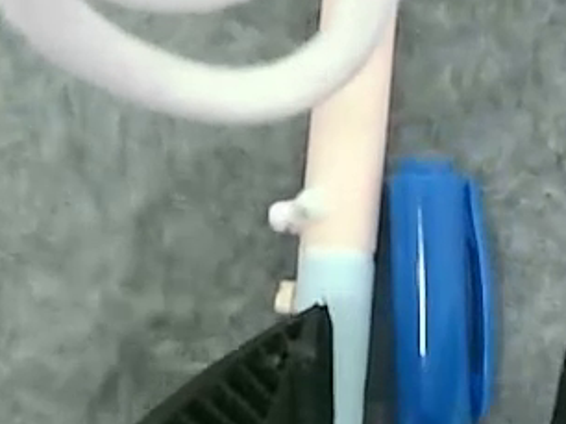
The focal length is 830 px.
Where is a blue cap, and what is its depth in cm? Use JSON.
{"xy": [442, 286], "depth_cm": 12.7}
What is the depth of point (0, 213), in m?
0.13
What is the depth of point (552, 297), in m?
0.14
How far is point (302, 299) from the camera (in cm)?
12.7
